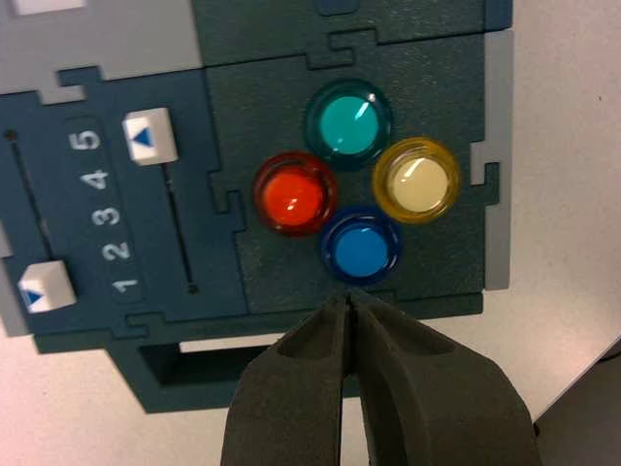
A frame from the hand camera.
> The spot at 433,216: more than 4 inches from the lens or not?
yes
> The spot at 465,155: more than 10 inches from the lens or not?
no
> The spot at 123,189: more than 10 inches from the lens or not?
no
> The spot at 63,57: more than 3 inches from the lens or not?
yes
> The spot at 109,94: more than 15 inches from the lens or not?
no
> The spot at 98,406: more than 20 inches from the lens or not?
no
